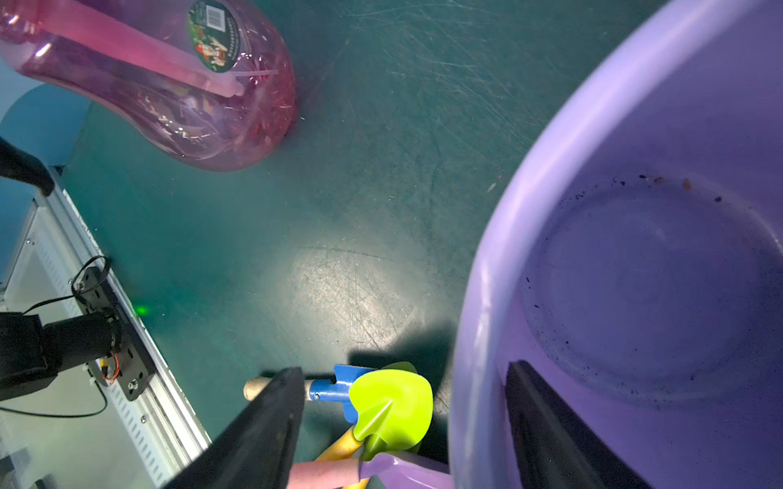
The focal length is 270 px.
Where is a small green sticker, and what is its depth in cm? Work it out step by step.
Location: (213, 29)
Opposite edges: (191, 41), (238, 29)
Size in the image = √((238 − 191)² + (41 − 29)²) = 49 px
Actual size ≈ 3.1 cm
Depth = focal length × actual size / size in the image = 270 × 3.1 / 49 = 17.1 cm
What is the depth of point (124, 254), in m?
0.412
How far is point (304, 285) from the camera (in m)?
0.298
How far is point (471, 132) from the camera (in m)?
0.235
